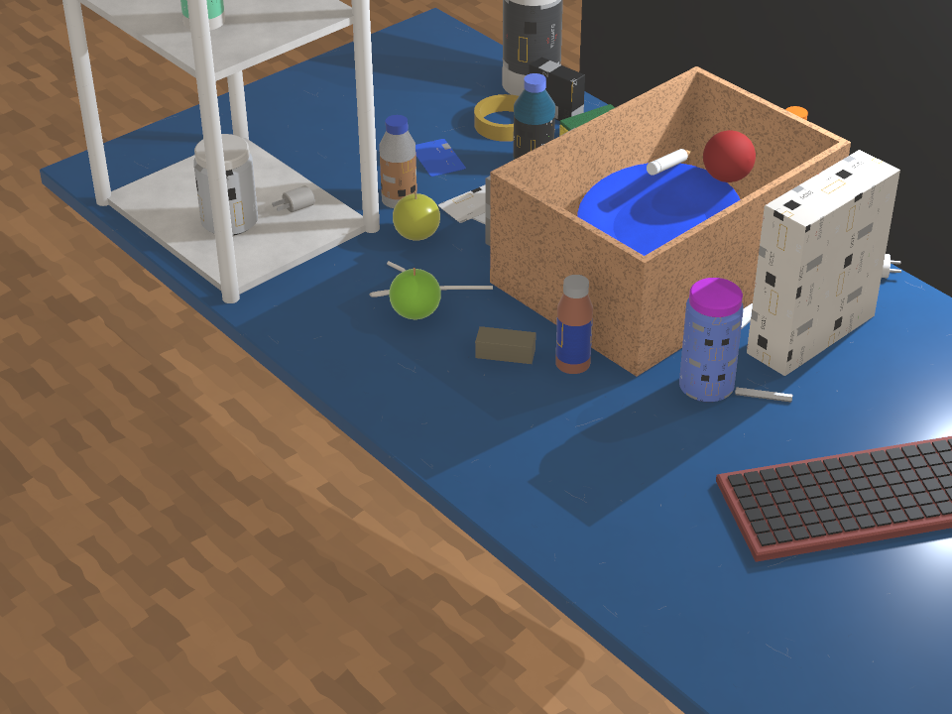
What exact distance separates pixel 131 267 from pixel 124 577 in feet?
2.966

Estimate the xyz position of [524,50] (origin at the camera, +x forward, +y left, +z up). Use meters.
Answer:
(2.581, -0.071, 0.452)

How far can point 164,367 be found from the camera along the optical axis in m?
3.431

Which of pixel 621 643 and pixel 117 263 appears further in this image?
pixel 117 263

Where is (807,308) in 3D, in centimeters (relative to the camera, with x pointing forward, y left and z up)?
(208.3, -39.4, 5.7)

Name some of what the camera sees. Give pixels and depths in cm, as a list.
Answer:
- keyboard (842,499): 193.5 cm

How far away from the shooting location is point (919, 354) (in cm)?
215.8

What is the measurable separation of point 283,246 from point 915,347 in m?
0.825

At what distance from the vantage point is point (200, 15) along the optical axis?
1984 mm

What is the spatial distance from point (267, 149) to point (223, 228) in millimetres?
383

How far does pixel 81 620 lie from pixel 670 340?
1.271 meters

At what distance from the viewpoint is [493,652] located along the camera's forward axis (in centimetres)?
286.2

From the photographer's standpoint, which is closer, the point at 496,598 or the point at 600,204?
the point at 600,204

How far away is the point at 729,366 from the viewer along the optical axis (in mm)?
2055

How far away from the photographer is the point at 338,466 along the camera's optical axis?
10.525 ft

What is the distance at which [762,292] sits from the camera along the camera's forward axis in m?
2.090

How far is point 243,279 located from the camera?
226.5 centimetres

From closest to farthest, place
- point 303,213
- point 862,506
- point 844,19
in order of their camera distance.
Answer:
point 862,506
point 303,213
point 844,19
